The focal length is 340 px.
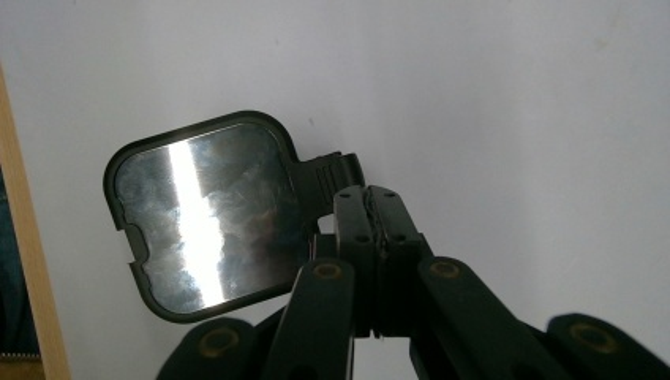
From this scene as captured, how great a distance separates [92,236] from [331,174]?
0.171 meters

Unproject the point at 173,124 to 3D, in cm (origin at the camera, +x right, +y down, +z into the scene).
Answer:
(-10.0, -4.1, 21.3)

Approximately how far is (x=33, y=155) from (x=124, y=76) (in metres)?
0.072

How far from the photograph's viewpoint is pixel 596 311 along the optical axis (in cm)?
25.0

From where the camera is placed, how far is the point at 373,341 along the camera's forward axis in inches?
9.26

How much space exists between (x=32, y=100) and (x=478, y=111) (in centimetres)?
27.9

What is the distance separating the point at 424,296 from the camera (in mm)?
67

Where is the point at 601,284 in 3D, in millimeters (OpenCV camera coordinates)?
(195, 69, 249)

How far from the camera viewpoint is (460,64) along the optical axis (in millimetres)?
227

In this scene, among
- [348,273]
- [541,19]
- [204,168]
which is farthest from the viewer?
[541,19]

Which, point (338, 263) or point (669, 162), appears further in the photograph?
point (669, 162)

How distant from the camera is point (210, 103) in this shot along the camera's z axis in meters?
0.214

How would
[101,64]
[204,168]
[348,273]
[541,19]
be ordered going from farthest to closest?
1. [541,19]
2. [101,64]
3. [204,168]
4. [348,273]

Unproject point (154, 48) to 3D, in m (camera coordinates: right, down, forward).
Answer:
(-0.110, -0.086, 0.209)

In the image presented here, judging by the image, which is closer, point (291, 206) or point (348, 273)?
point (348, 273)

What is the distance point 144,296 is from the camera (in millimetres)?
133

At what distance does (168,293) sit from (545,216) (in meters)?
0.240

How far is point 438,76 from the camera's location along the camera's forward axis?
227 mm

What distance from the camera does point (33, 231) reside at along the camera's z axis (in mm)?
210

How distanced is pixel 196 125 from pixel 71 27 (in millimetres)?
144

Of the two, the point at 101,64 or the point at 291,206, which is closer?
the point at 291,206

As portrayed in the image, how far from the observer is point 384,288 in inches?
3.03

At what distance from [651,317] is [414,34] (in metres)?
0.271
